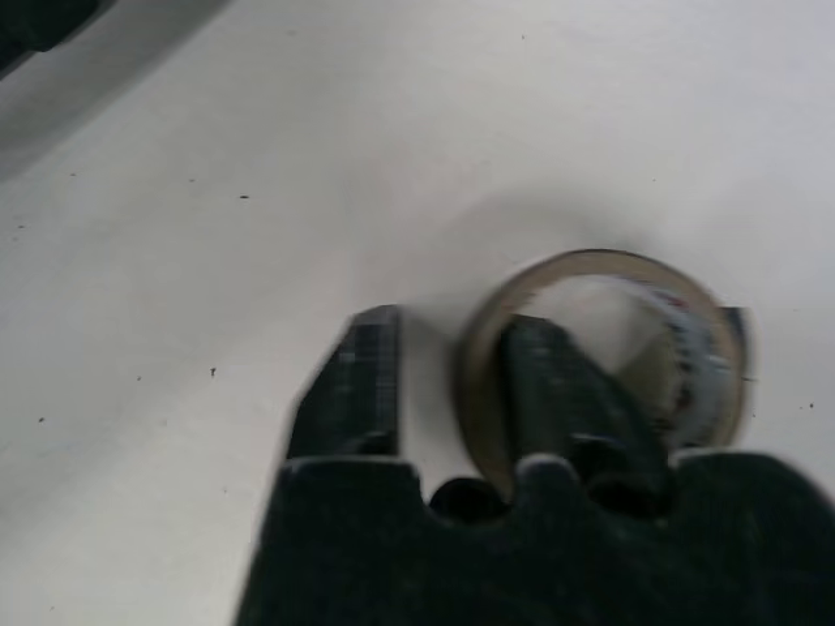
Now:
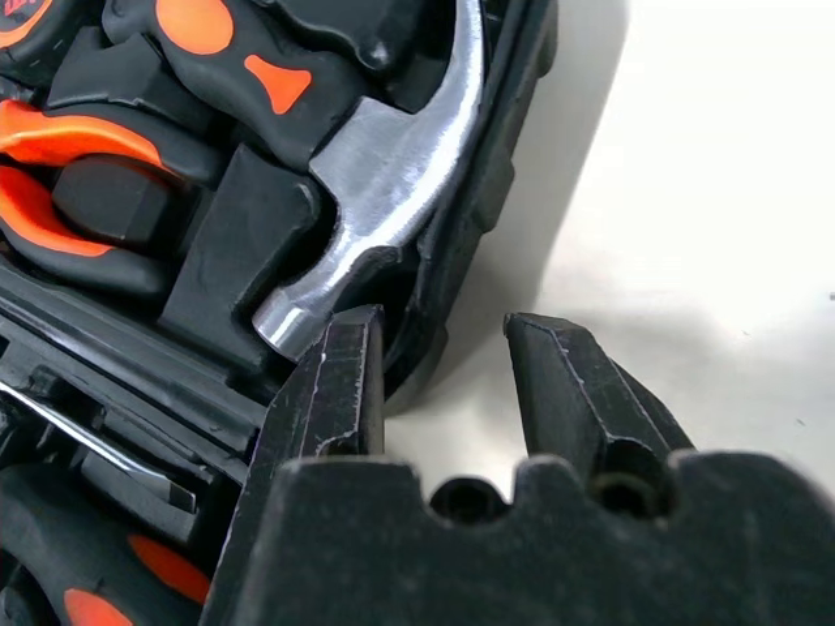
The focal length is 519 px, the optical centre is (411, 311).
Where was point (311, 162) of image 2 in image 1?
out of view
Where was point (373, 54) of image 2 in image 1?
out of view
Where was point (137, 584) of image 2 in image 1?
out of view
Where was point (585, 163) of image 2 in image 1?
out of view
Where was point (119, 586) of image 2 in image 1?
out of view
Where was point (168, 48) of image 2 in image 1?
out of view
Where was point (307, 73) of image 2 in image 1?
out of view
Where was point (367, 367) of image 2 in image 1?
on the gripper
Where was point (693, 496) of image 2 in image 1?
on the gripper
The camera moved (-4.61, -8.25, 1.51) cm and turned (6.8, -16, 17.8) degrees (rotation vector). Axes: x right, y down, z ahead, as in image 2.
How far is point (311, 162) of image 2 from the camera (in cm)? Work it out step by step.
In image 1: out of view, so can't triangulate
Depth by eye ≈ 12.2 cm
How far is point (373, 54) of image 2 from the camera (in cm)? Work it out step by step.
In image 1: out of view, so can't triangulate
Depth by eye ≈ 12.2 cm
